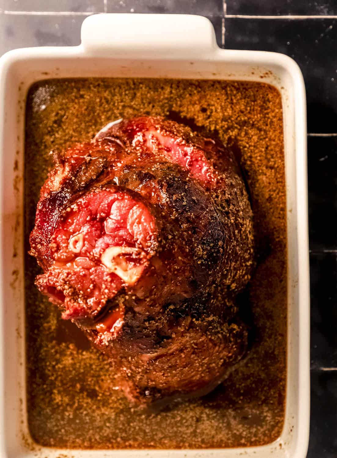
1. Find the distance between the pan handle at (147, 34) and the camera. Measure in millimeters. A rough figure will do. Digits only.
633
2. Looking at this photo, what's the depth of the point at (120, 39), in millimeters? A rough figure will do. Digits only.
635
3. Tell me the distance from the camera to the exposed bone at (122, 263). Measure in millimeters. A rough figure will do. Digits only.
533
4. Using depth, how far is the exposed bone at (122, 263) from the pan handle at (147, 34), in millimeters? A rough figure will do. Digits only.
226
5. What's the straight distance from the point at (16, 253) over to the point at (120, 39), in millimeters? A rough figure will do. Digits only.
232
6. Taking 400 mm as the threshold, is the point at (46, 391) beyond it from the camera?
Yep
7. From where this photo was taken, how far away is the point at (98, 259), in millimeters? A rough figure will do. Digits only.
536
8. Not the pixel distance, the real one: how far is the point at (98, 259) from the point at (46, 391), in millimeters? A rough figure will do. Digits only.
234
